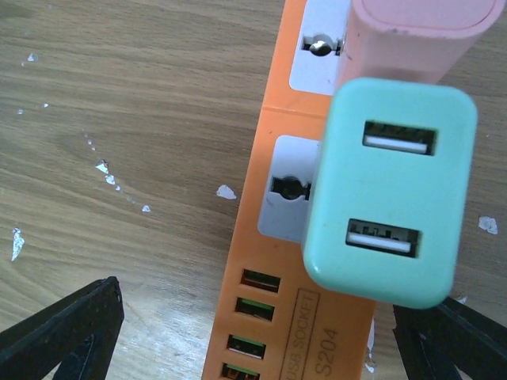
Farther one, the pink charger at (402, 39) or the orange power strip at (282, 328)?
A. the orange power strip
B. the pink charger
A

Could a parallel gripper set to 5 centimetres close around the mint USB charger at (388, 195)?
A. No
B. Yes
B

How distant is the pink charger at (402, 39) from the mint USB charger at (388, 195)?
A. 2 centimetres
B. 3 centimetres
B

